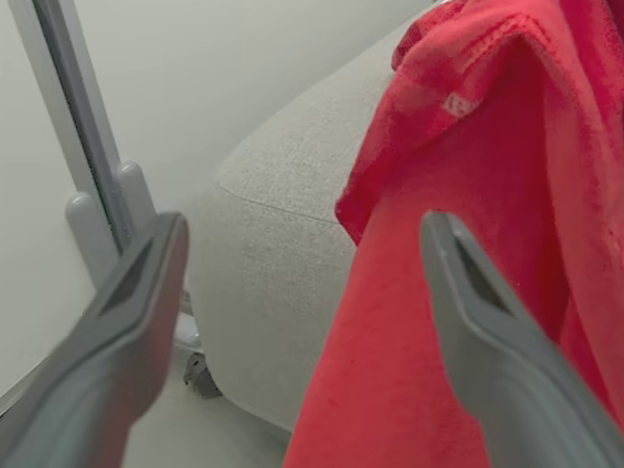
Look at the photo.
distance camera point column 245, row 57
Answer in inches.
36.5 in

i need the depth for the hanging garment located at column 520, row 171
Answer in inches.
5.8 in

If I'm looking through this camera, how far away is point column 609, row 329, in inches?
5.2 in

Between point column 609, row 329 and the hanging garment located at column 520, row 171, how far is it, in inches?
1.6 in

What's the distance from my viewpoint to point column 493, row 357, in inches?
3.0 in

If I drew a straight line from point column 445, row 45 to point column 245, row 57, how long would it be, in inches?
33.2 in

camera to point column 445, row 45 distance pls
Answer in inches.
4.9 in

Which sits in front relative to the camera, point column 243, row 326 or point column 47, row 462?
point column 47, row 462

